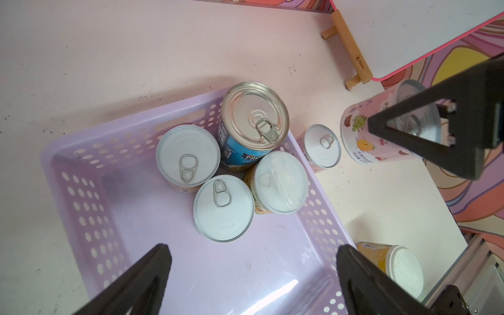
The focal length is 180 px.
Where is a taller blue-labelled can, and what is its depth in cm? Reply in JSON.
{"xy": [252, 129], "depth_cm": 20.4}
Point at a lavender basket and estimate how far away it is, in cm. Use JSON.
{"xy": [270, 272], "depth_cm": 26.4}
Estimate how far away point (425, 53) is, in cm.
37.7
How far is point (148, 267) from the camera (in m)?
0.082
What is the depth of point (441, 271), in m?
0.381
